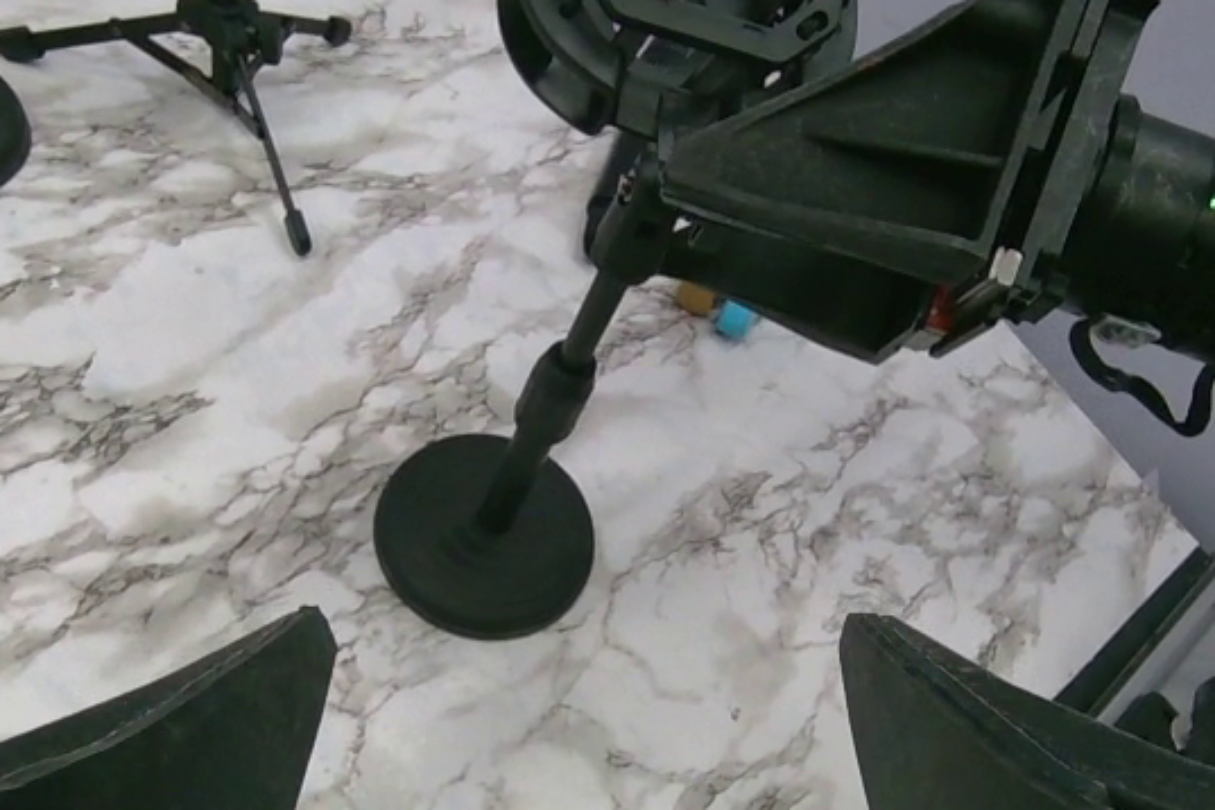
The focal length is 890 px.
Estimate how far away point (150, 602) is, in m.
0.38
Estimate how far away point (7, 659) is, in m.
0.35
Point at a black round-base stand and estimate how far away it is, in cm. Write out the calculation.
Location: (478, 582)
Edges: (383, 493), (584, 584)
Apparent size = √((584 − 383)² + (584 − 493)²) = 221 px
Actual size ≈ 10.8 cm
Depth = focal length × actual size ÷ apparent size = 890 × 10.8 ÷ 221 = 43.5 cm
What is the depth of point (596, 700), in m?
0.43
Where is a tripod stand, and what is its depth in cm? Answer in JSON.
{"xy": [247, 39], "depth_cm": 46.5}
